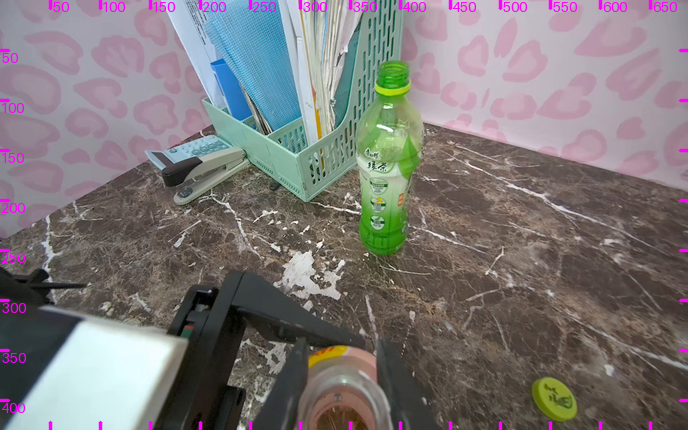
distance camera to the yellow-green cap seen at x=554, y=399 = 22 centimeters.
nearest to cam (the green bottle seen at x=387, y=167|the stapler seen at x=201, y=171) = The green bottle.
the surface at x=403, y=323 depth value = 28 centimeters.
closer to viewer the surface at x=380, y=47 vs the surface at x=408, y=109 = The surface at x=408, y=109.
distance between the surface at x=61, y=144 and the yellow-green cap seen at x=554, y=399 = 84 centimeters.
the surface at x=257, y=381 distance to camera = 26 centimeters.
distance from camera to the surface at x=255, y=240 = 38 centimeters.
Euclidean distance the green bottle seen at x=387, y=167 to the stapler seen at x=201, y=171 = 37 centimeters.
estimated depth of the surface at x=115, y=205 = 46 centimeters.
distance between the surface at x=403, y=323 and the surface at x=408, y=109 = 22 centimeters.
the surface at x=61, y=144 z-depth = 47 centimeters.
